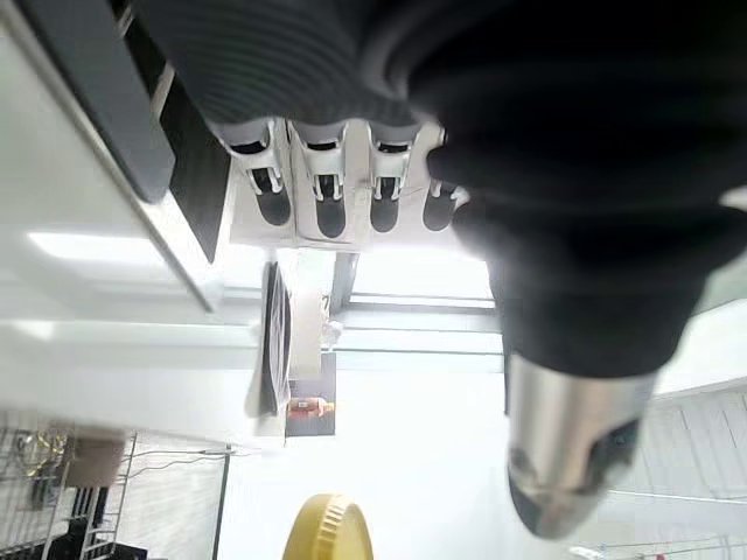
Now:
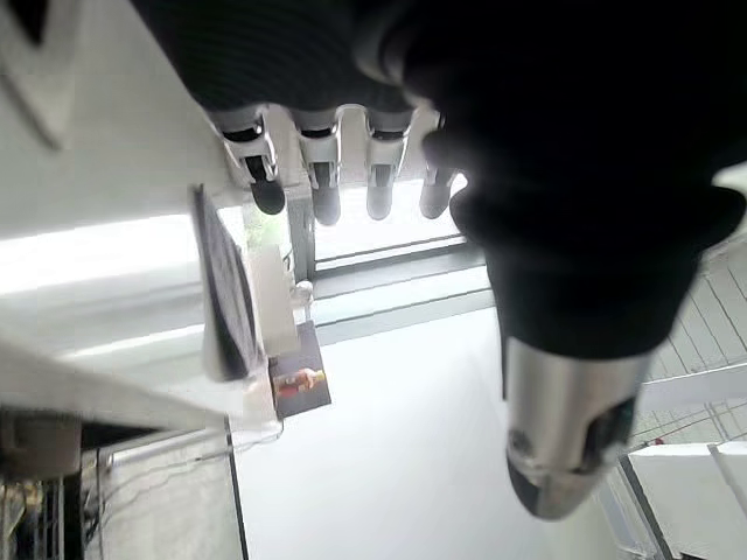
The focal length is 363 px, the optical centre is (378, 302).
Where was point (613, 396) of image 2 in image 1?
on the gripper
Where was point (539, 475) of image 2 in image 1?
on the gripper
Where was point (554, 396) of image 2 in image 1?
on the gripper
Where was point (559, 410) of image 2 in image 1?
on the gripper
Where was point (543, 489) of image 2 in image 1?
on the gripper
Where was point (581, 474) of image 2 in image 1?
on the gripper
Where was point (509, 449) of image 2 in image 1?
on the gripper
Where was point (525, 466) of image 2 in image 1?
on the gripper
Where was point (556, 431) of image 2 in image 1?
on the gripper
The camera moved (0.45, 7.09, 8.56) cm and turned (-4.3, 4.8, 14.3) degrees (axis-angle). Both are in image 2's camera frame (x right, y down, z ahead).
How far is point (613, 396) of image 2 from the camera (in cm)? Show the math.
Match in image 1: it moves with the camera, so can't triangulate
Depth ≈ 6.3 cm
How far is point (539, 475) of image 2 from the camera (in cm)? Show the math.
Match in image 1: it moves with the camera, so can't triangulate
Depth ≈ 7.2 cm
